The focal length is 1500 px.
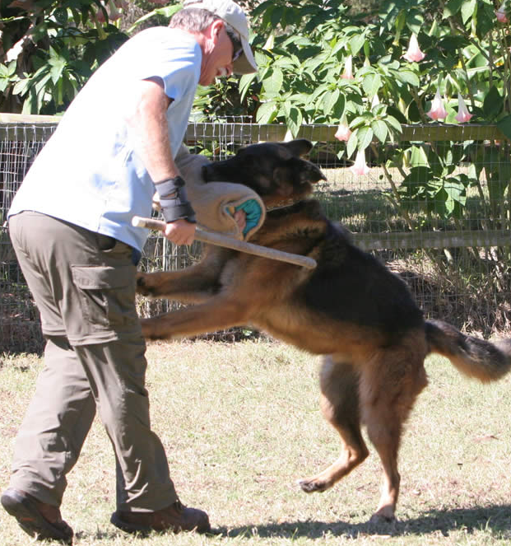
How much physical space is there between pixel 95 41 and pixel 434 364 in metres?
4.47

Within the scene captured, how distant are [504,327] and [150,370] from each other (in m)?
3.95

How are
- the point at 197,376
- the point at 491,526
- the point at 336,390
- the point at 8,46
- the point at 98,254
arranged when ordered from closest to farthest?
1. the point at 98,254
2. the point at 491,526
3. the point at 336,390
4. the point at 197,376
5. the point at 8,46

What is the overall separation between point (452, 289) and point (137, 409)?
9325mm

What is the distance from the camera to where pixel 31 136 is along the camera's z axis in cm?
1323

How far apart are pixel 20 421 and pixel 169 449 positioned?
4.27 feet

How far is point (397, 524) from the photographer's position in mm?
7425

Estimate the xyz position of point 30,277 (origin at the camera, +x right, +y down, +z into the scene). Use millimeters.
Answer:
(-948, 21, 6331)

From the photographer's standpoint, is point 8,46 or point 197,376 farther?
point 8,46

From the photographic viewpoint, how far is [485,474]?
8.78 m

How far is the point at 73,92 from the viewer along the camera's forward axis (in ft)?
43.0

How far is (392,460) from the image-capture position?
788cm

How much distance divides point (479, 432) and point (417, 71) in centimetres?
431

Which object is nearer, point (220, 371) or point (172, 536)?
point (172, 536)

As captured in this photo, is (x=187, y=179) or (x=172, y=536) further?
(x=187, y=179)

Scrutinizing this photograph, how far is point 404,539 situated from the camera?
6.91 m

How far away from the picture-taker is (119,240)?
5.88 m

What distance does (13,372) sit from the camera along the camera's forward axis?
490 inches

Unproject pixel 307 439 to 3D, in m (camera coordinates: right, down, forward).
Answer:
(0.35, 1.11, 9.99)

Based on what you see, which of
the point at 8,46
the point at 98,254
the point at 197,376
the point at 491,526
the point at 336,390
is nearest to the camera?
the point at 98,254

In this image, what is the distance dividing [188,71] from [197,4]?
55 centimetres

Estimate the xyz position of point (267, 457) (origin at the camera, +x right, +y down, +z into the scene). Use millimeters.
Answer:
(76, 1141, 9291)

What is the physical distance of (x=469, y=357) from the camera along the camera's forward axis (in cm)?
860
